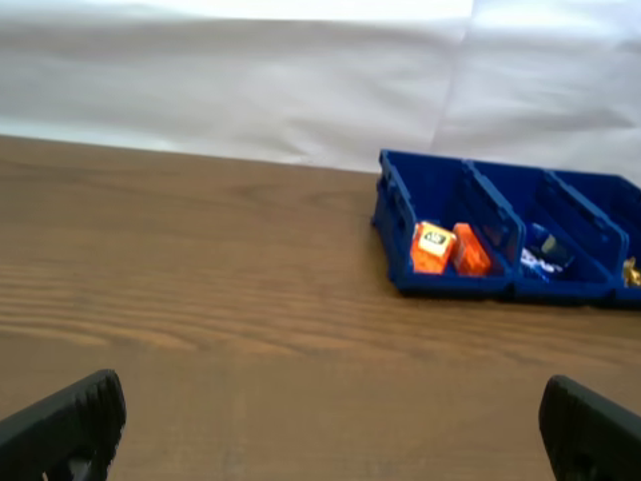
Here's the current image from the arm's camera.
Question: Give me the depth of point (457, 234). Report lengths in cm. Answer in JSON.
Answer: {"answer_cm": 41.9}

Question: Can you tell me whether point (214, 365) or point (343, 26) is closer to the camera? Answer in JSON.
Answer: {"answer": "point (214, 365)"}

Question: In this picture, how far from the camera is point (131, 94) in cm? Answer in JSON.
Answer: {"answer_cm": 55.1}

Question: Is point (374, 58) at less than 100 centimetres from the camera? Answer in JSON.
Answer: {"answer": true}

